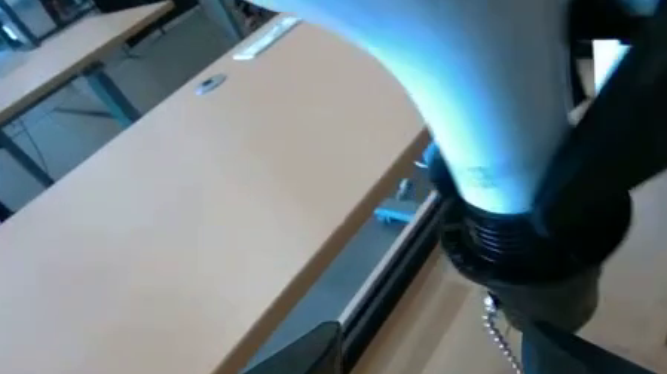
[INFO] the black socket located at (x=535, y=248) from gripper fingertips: 41 mm
